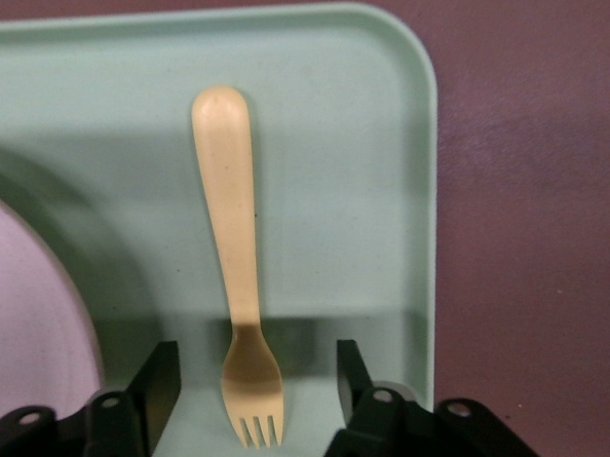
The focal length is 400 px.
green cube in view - no
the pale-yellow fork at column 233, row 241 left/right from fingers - 0.9 cm to the left
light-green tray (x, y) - column 364, row 169
